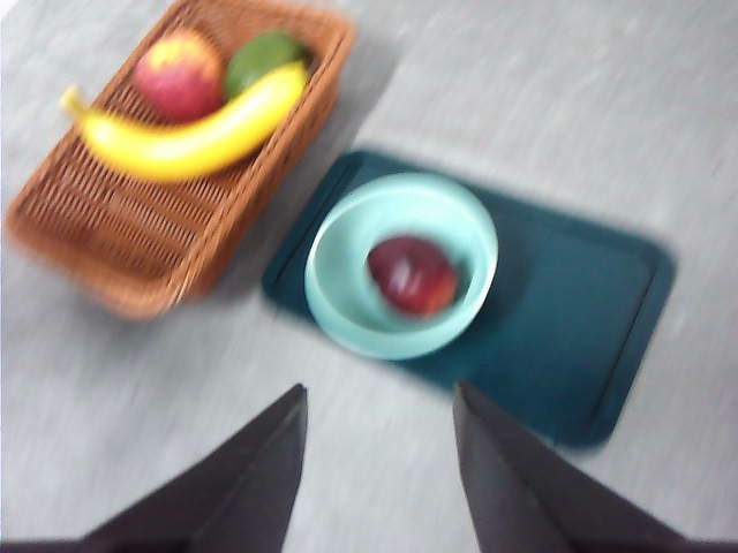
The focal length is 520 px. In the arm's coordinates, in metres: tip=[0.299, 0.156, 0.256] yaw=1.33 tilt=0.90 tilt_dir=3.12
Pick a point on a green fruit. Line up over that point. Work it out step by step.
Green fruit: at (263, 59)
Spot straight below the gripper: (474, 497)
Offset right in the image ≈ -0.134 m
Offset up in the image ≈ 0.317 m
Image right, in the arm's axes = (cos(yaw), sin(yaw)) = (cos(1.33), sin(1.33)) = (0.238, 0.971)
Image up, in the arm's axes = (-sin(yaw), cos(yaw)) = (-0.971, 0.238)
Move = offset right × image right + offset up × image up = -0.134 × (0.238, 0.971) + 0.317 × (-0.971, 0.238) = (-0.340, -0.055) m
Goal = tip + move = (0.299, 0.156) + (-0.340, -0.055) = (-0.041, 0.101) m
Distance to move = √((-0.340)² + (-0.055)²) = 0.344 m
Lined up before moving (within 0.02 m)? 0.344 ≥ 0.02, so no
